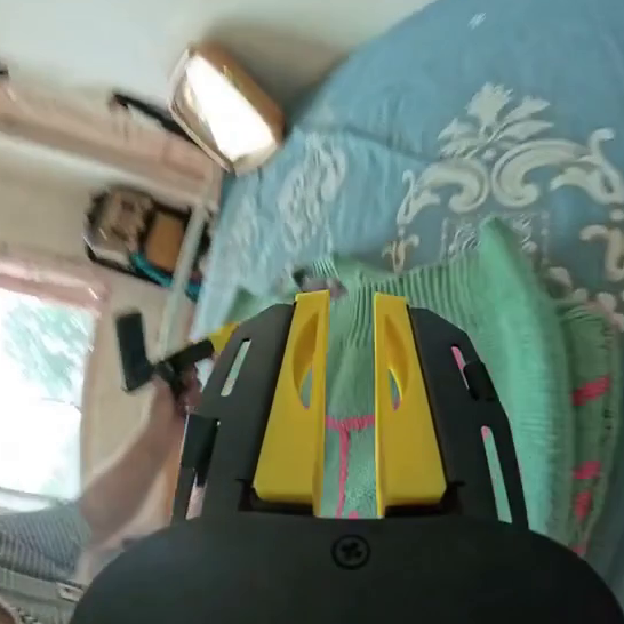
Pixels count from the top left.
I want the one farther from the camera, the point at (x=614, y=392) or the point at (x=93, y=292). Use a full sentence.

In terms of distance to the camera, between the point at (x=614, y=392) and the point at (x=93, y=292) the larger belongs to the point at (x=93, y=292).

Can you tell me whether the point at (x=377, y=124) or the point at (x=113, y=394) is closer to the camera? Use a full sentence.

Weighing the point at (x=377, y=124) against the point at (x=113, y=394) for camera distance, the nearer is the point at (x=377, y=124).

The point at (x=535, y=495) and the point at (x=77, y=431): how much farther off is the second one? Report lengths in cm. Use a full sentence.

The offset in depth of the point at (x=77, y=431) relative to the point at (x=535, y=495) is 303.1 cm.

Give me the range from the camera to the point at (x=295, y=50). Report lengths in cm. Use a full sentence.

From the lens, the point at (x=295, y=50) is about 69.2 cm away.

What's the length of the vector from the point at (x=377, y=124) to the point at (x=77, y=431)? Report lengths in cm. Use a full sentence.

The direct distance between the point at (x=377, y=124) and the point at (x=77, y=431) works out to 439.0 cm.

